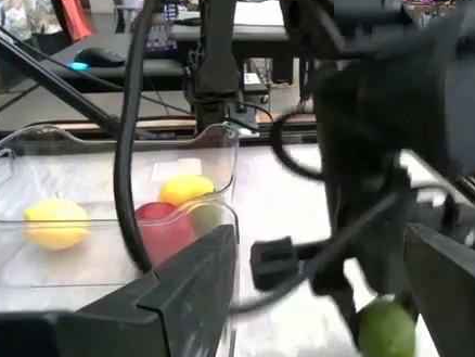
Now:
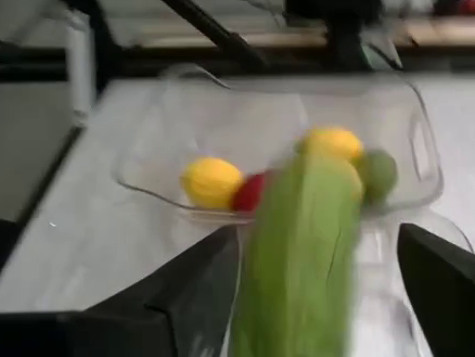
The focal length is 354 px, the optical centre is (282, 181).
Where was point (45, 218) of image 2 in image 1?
out of view
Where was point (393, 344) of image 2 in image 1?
hidden
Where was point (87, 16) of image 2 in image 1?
out of view
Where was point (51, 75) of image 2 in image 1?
out of view
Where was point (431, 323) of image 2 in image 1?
on the gripper
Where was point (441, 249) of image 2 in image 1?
on the gripper
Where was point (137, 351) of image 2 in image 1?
on the gripper
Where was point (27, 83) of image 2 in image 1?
out of view
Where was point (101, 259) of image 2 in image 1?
out of view
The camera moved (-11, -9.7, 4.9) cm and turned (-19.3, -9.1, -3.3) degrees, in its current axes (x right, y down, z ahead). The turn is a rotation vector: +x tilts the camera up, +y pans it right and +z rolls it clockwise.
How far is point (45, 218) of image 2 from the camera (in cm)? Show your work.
Match in image 1: out of view, so can't triangulate
Depth by eye: about 38.7 cm
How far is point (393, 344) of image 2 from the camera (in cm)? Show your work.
Match in image 1: hidden, so can't triangulate
Depth by eye: about 28.9 cm
